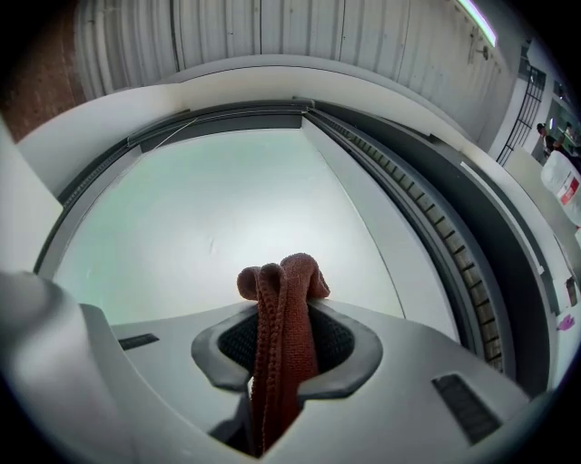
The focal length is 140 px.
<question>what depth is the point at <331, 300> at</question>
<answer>4.7 in</answer>
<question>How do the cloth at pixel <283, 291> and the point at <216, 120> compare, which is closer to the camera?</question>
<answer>the cloth at pixel <283, 291></answer>
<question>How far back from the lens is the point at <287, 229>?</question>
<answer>6.7 in</answer>
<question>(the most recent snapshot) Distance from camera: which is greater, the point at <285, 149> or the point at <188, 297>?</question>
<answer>the point at <285, 149></answer>
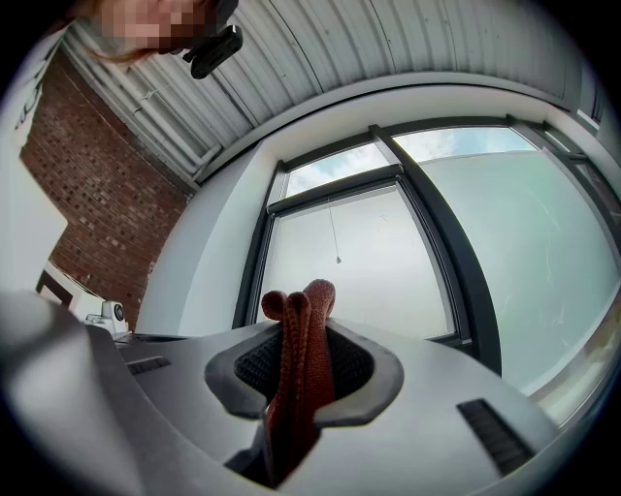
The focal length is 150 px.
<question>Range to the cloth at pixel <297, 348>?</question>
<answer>2.9 in</answer>
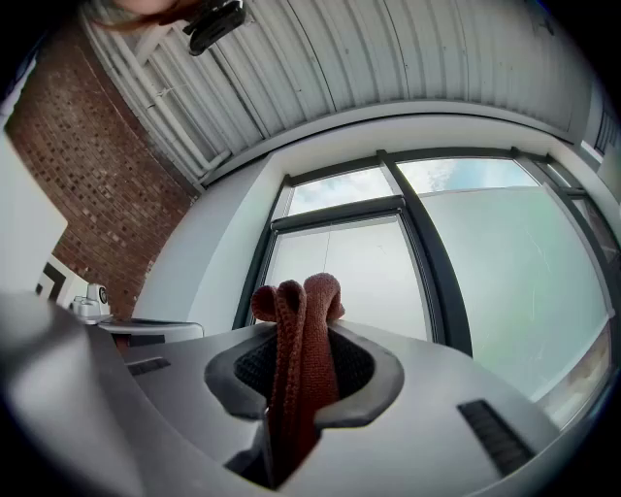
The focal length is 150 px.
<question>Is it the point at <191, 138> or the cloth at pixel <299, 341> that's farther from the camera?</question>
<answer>the point at <191, 138></answer>
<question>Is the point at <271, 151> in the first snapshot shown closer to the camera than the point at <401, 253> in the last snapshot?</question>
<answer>yes</answer>
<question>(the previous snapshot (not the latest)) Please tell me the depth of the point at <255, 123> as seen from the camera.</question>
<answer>50.5 in</answer>
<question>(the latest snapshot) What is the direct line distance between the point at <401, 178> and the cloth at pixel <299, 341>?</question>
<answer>42.7 in</answer>
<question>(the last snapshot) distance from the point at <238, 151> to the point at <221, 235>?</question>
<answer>58.5 in</answer>
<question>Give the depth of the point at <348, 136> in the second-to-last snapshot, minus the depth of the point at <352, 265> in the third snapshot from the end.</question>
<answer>39.3 in</answer>
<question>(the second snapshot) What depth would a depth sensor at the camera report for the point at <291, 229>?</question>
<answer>36.5 in</answer>
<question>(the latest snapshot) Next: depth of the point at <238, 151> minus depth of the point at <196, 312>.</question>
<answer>42.2 in</answer>
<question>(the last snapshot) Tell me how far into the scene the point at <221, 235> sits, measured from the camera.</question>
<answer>26.6 in</answer>
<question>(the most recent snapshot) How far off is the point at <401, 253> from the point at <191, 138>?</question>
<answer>99.8 in</answer>
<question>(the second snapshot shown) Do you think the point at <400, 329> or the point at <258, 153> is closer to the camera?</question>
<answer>the point at <400, 329></answer>
